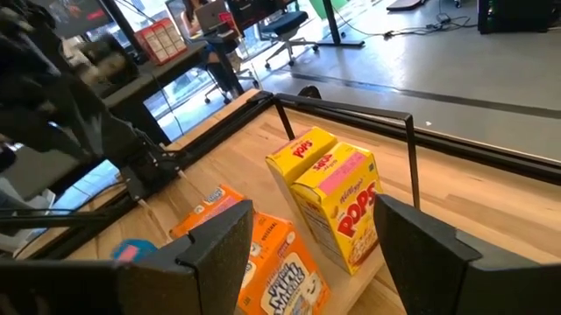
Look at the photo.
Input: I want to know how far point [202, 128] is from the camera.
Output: Looking through the camera, point [202, 128] is about 83.5 centimetres away.
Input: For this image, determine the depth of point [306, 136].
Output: In camera coordinates, point [306, 136] has a depth of 31.7 centimetres.
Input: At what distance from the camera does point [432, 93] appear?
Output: From the viewpoint of this photo, point [432, 93] is 213.9 centimetres away.
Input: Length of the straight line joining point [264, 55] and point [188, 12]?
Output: Taking depth into account, point [264, 55] and point [188, 12] are 103.5 centimetres apart.
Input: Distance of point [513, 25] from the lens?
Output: Point [513, 25] is at a depth of 238.0 centimetres.
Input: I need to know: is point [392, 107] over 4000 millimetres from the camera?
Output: no
